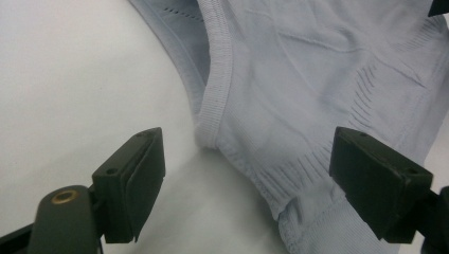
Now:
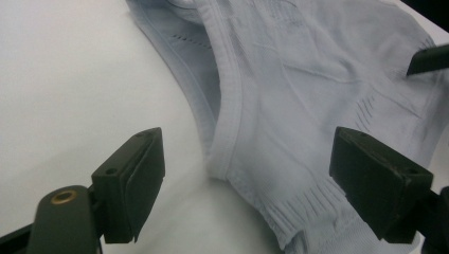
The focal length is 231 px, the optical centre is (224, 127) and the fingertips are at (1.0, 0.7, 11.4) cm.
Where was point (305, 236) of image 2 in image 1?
[299, 204]
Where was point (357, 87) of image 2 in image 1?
[357, 55]
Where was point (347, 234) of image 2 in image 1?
[346, 205]
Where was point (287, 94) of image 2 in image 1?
[282, 63]
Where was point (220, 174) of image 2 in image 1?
[210, 141]
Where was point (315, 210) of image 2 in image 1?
[310, 177]
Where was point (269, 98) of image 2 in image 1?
[263, 67]
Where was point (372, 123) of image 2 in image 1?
[373, 92]
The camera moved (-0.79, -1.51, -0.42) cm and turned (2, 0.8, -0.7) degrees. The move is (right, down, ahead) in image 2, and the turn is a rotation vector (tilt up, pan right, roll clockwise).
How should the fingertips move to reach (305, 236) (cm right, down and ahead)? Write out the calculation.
Match in image 1: (299, 204)
Lens distortion: small
Without the rotation = (299, 204) rotated by (-2, -0.8, 0.7) degrees = (295, 214)
Disparity in y = 214 - 236 = -22 px
Pixels from centre = 214 - 127 = 87 px
Depth = (focal length × move down - pixels from centre × move ahead) / disparity = (231 × (-1.51) - 87 × (-0.42)) / (-22) = (-348.81 - (-36.54)) / (-22) = -312.27 / (-22) = 14.2 cm
Right of the camera = (x - centre x) × depth / focal length = (305 - 224) × 14.2 / 231 = 5.0 cm
Down from the camera = (y - centre y) × depth / focal length = (236 - 127) × 14.2 / 231 = 6.7 cm
From the fingertips = (right, down, depth) - fingertips = (5.0, 6.7, 14.2) - (1.0, 0.7, 11.4) = (4.0, 6.0, 2.8) cm
Would the fingertips close on that exact spot? no
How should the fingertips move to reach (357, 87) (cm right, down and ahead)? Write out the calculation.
Match in image 1: (357, 55)
Lens distortion: small
Without the rotation = (357, 55) rotated by (-2, -0.8, 0.7) degrees = (352, 66)
Disparity in y = 66 - 87 = -21 px
Pixels from centre = 66 - 127 = -61 px
Depth = (focal length × move down - pixels from centre × move ahead) / disparity = (231 × (-1.51) - (-61) × (-0.42)) / (-21) = (-348.81 - 25.62) / (-21) = -374.43 / (-21) = 17.8 cm
Right of the camera = (x - centre x) × depth / focal length = (357 - 224) × 17.8 / 231 = 10.2 cm
Down from the camera = (y - centre y) × depth / focal length = (87 - 127) × 17.8 / 231 = -3.1 cm
From the fingertips = (right, down, depth) - fingertips = (10.2, -3.1, 17.8) - (1.0, 0.7, 11.4) = (9.2, -3.8, 6.4) cm
Would the fingertips close on that exact spot? no
